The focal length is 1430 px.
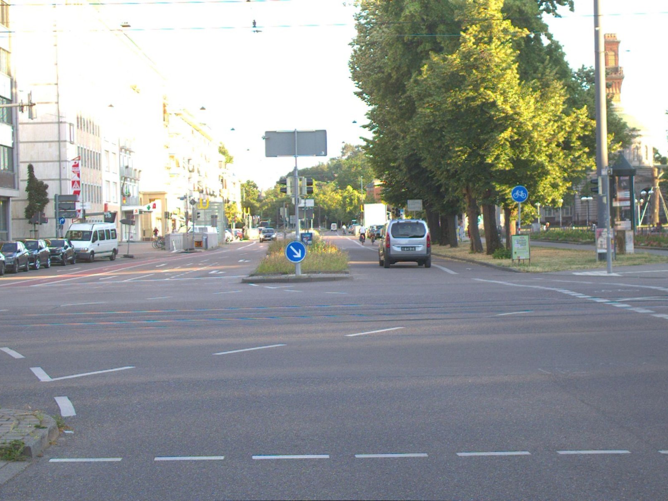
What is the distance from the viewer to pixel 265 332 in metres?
20.6

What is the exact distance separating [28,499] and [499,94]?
50337mm

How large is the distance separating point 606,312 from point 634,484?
14.5 metres

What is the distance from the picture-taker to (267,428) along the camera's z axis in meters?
11.4

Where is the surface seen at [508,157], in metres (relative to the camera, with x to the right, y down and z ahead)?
(7.13, -3.78, 58.41)

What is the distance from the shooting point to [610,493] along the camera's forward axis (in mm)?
8570

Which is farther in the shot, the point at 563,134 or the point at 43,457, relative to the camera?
the point at 563,134

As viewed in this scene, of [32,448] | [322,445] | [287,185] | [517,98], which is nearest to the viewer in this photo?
[32,448]

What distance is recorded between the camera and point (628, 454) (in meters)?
9.98

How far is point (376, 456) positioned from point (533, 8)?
2237 inches

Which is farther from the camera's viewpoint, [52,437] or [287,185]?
[287,185]

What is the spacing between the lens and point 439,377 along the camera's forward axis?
49.1 ft

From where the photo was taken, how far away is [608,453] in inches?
395

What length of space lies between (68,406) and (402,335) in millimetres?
7738

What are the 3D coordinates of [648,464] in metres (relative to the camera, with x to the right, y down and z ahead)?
(2.11, 1.43, 9.61)

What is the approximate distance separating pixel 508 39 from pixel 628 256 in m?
10.6

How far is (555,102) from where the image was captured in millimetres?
60266

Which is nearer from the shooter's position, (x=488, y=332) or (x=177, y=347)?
(x=177, y=347)

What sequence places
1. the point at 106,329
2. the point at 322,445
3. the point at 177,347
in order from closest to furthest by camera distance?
the point at 322,445 → the point at 177,347 → the point at 106,329

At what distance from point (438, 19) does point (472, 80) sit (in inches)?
599

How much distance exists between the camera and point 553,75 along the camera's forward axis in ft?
198

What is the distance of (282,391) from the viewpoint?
1377 cm

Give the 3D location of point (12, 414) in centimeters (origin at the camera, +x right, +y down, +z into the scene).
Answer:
(-257, 130, 1145)
